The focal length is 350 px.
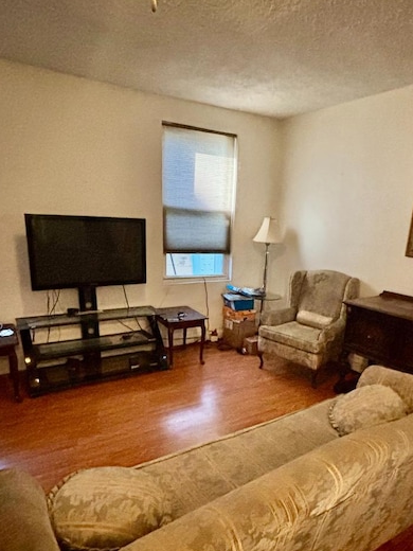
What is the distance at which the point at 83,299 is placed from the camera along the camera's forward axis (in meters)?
3.42

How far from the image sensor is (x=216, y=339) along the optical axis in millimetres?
4289

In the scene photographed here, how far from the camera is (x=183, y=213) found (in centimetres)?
399

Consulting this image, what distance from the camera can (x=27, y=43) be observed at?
2.79 m

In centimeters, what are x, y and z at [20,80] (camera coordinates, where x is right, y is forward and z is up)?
(-147, 317, 152)

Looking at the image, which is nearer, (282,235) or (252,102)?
(252,102)

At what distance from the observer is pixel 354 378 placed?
321 cm

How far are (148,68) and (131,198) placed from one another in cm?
111

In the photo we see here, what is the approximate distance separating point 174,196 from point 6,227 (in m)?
1.61

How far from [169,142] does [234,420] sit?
2.82 m

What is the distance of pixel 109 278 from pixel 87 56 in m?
1.72

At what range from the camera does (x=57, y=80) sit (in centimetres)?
329

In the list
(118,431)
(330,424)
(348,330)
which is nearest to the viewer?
(330,424)

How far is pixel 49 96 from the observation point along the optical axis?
10.8 feet

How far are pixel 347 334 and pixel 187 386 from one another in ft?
4.93

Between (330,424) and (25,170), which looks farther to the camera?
(25,170)

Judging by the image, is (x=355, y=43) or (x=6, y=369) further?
(x=6, y=369)

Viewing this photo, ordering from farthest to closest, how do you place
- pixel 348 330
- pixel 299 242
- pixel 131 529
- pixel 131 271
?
1. pixel 299 242
2. pixel 131 271
3. pixel 348 330
4. pixel 131 529

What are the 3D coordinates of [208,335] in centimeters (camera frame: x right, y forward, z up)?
(3, 426, -77)

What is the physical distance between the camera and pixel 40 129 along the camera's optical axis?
10.8 feet

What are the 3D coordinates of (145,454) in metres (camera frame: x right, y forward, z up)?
(-0.38, 2.13, -1.15)

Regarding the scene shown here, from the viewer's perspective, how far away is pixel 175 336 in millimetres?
4089

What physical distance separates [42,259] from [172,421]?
5.80ft
